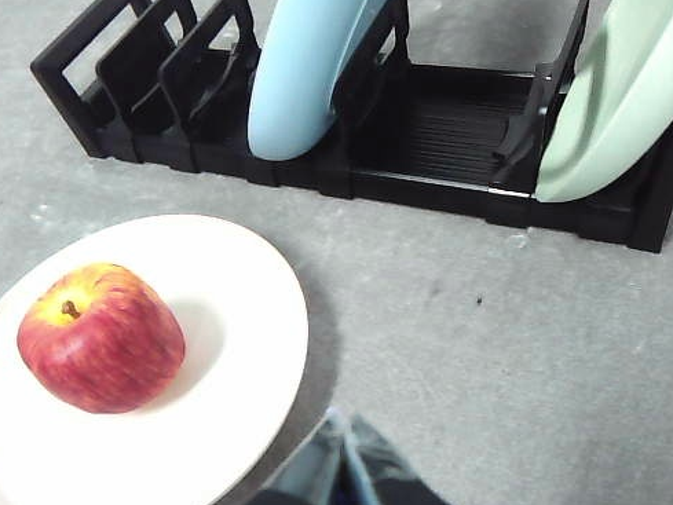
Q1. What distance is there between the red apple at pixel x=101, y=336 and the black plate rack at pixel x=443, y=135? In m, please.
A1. 0.246

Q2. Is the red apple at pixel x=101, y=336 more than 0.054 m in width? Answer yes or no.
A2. Yes

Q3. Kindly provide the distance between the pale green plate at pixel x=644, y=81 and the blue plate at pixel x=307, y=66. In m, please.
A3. 0.142

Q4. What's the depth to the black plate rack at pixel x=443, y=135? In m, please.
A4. 0.402

